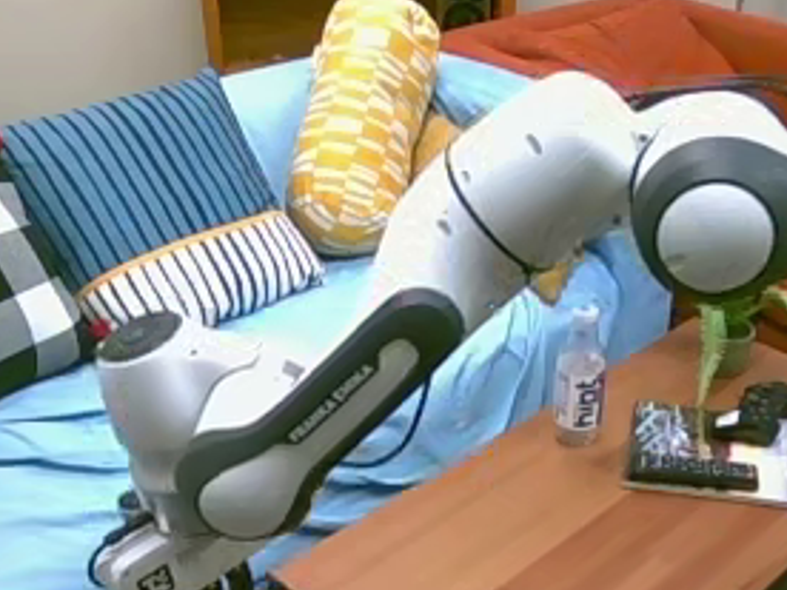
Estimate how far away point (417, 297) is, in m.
0.766
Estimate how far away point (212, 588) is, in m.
1.032
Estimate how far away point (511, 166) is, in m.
0.745
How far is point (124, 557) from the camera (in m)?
0.944
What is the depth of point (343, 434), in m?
0.808
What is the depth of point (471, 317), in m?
0.792
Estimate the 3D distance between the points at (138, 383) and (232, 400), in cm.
7.6
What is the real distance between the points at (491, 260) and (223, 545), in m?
0.398
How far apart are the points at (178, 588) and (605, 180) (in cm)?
52.1
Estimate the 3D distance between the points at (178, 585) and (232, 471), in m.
0.226
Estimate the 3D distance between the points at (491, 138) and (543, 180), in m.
0.048
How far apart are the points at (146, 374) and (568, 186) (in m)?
0.354
